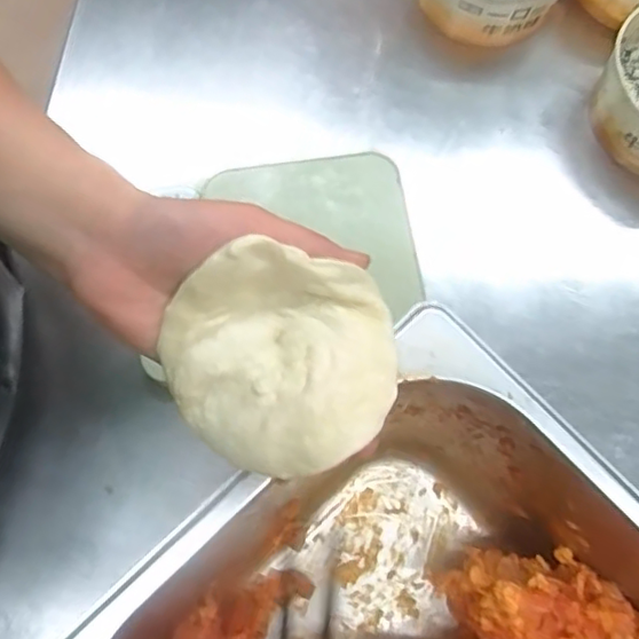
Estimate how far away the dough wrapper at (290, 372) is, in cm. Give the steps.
Edge pixels: (276, 241), (276, 478)
True size ≈ 10.2 cm
Size in the image = 478 - 241 = 237 px
Focal length ≈ 670 px
Distance = focal length × true size / size in the image = 670 × 10.2 / 237 = 28.8 cm
